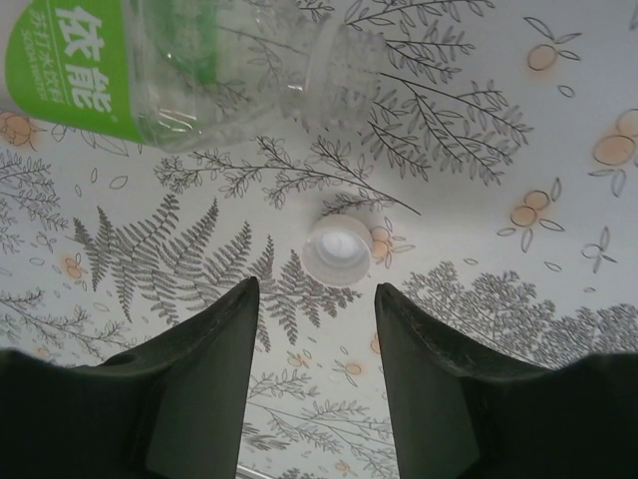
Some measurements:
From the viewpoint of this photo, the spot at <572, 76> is 13.0 cm away.
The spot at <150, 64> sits 11.0 cm from the camera.
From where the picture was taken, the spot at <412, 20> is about 13.2 cm away.
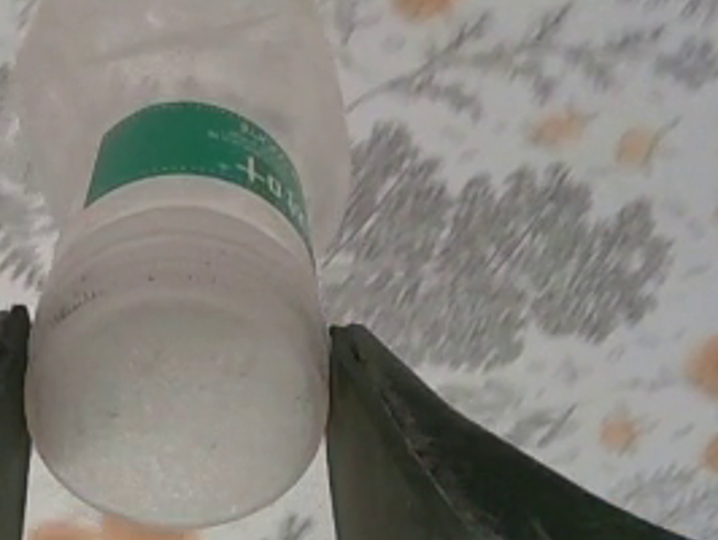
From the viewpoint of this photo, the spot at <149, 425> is 13.2 cm away.
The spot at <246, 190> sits 15.2 cm from the camera.
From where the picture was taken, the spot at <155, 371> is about 12.9 cm away.
